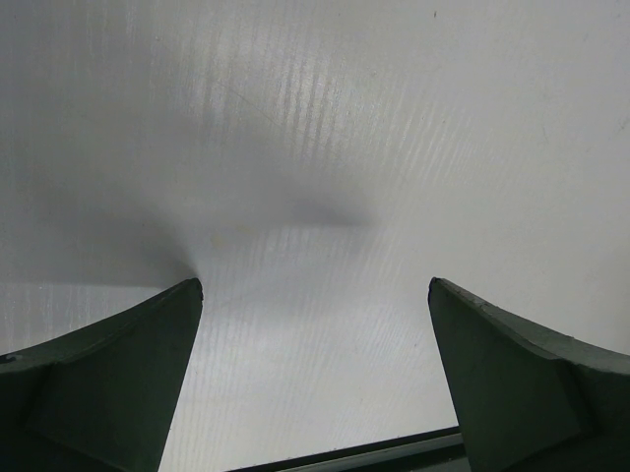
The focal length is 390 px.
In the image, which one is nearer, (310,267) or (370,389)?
(310,267)

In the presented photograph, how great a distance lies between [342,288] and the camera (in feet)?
0.585

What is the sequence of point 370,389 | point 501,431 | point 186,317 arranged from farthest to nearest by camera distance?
point 370,389
point 186,317
point 501,431

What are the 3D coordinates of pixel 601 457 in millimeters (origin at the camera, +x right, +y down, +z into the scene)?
(47, 35, 63)

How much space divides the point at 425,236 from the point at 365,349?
68 millimetres

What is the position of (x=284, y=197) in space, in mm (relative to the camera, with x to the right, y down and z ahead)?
(-12, -17, 146)

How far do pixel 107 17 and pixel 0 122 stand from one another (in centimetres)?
4.1

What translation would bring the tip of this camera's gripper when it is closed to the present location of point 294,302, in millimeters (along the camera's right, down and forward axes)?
(-8, 10, 22)

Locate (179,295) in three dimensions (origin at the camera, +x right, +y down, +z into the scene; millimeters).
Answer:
(-45, 18, 127)

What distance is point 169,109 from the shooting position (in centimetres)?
11.8

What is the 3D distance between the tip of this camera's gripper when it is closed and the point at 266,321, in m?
0.034

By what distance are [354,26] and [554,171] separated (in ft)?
0.441

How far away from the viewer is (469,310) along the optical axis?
10.9cm

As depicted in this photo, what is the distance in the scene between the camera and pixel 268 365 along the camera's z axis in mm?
183

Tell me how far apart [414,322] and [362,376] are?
0.137 feet

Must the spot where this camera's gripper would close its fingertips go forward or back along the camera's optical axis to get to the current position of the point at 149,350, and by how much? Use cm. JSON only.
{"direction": "back", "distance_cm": 4.5}

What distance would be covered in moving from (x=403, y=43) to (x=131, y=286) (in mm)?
131

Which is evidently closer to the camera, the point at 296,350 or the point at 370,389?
the point at 296,350

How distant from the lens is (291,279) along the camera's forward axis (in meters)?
0.165

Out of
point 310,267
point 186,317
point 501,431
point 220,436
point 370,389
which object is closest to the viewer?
point 501,431

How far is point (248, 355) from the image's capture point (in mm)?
176

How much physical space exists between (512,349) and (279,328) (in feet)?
0.360

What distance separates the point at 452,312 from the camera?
0.122m

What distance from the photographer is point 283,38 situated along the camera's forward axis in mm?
121

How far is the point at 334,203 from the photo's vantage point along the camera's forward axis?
0.510ft

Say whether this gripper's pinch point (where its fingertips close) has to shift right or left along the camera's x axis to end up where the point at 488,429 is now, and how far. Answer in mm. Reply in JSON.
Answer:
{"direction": "right", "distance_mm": 45}
